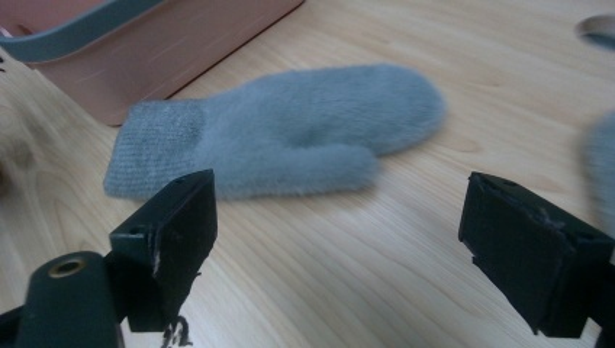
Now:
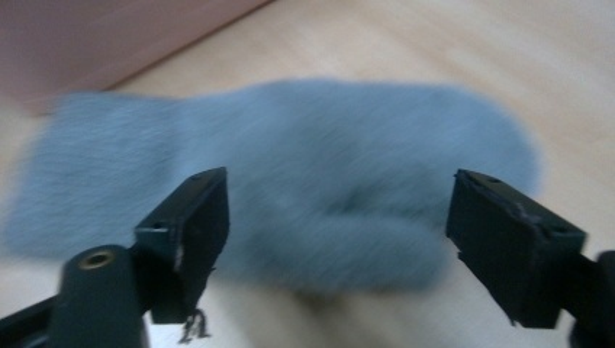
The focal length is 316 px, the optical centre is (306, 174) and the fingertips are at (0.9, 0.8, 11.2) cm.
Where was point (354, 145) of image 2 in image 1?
[308, 105]
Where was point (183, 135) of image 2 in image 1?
[204, 116]
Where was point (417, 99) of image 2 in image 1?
[350, 73]
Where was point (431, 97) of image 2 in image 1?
[365, 71]
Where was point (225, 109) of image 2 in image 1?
[231, 99]
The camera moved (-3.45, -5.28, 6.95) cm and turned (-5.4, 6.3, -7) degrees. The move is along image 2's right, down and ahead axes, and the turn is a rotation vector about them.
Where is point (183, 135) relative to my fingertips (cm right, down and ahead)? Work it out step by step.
Same point in image 1: (204, 116)
Lens distortion: small
With the camera's turn undone = (204, 116) rotated by (5.4, -6.3, 7) degrees = (171, 66)
Parallax in y = 66 - 135 = -69 px
Pixels from centre = 66 - 174 = -108 px
Depth = (focal length * move down - pixels from centre * move ahead) / parallax = (316 * (-5.28) - (-108) * 6.95) / (-69) = (-1668.48 - (-750.6)) / (-69) = -917.88 / (-69) = 13.3 cm
Right of the camera = (x - centre x) * depth / focal length = (183 - 306) * 13.3 / 316 = -5.2 cm
Down from the camera = (y - centre y) * depth / focal length = (135 - 174) * 13.3 / 316 = -1.6 cm
From the fingertips = (right, down, depth) - fingertips = (-5.2, -1.6, 13.3) - (0.9, 0.8, 11.2) = (-6.1, -2.4, 2.1) cm
If I closed now, would that point be between the fingertips? no
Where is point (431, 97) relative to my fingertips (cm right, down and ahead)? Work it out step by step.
Same point in image 1: (365, 71)
Lens distortion: small
With the camera's turn undone = (365, 71) rotated by (5.4, -6.3, 7) degrees = (345, 45)
Parallax in x = 345 - 431 = -86 px
Pixels from centre = 345 - 306 = 39 px
Depth = (focal length * move right - pixels from centre * move ahead) / parallax = (316 * (-3.45) - 39 * 6.95) / (-86) = (-1090.2 - 271.05) / (-86) = -1361.25 / (-86) = 15.8 cm
Right of the camera = (x - centre x) * depth / focal length = (431 - 306) * 15.8 / 316 = 6.2 cm
Down from the camera = (y - centre y) * depth / focal length = (97 - 174) * 15.8 / 316 = -3.9 cm
From the fingertips = (right, down, depth) - fingertips = (6.2, -3.9, 15.8) - (0.9, 0.8, 11.2) = (5.3, -4.7, 4.6) cm
If I closed now, would that point be between the fingertips? no
